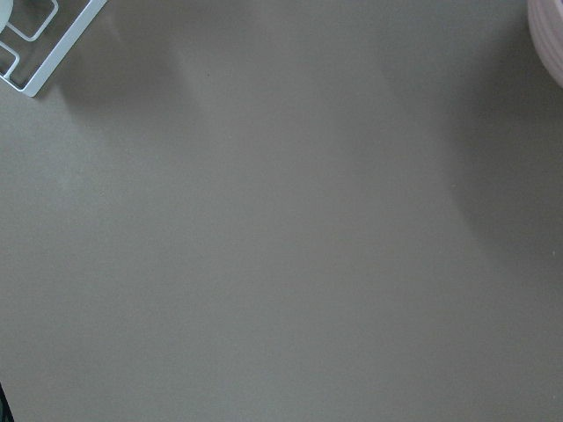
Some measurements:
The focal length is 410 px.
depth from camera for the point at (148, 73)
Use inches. around 14.7in
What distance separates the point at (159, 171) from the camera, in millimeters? around 363mm
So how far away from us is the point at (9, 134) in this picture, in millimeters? around 385mm
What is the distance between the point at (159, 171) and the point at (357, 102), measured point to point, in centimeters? around 18.3cm
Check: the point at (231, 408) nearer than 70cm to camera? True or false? true
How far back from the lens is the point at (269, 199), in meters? around 0.349m
